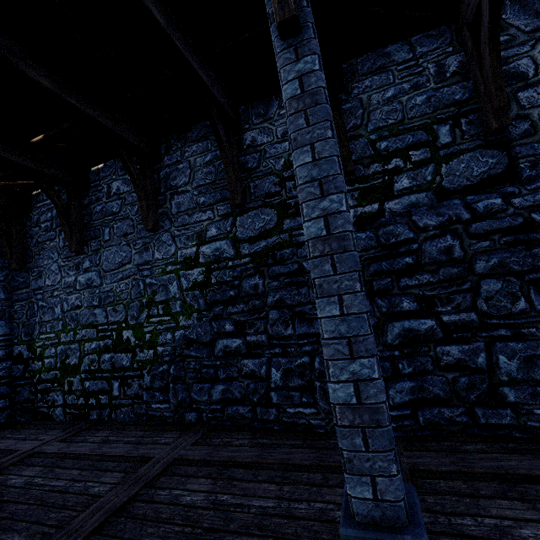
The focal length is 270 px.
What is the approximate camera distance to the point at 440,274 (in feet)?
12.0

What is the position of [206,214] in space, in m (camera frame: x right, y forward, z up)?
(-1.30, 5.50, 1.13)

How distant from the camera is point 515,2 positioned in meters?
3.91

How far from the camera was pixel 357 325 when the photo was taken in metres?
1.93

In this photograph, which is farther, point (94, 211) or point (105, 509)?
point (94, 211)

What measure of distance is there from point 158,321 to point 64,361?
9.66 ft

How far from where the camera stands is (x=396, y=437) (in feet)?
11.4

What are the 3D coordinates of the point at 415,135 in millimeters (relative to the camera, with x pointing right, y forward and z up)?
(2320, 4305, 2146)

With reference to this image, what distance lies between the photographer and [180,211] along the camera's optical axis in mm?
5730

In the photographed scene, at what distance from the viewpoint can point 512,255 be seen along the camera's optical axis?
3336 mm

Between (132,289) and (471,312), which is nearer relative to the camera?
(471,312)

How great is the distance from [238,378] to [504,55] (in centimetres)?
642

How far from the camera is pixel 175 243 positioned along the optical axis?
5.70 m

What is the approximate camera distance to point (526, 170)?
12.1ft

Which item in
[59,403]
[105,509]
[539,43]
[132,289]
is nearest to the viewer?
[105,509]

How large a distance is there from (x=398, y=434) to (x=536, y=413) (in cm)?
150

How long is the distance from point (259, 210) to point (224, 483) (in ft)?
13.5

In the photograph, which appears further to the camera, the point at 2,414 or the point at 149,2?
the point at 2,414

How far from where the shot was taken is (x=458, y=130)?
4.11m

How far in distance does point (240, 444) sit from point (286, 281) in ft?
8.39

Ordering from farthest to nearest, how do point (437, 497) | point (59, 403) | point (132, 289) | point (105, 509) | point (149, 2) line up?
1. point (59, 403)
2. point (132, 289)
3. point (149, 2)
4. point (105, 509)
5. point (437, 497)

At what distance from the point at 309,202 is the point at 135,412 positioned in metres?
5.86

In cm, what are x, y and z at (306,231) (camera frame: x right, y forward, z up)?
(29, 213, 30)
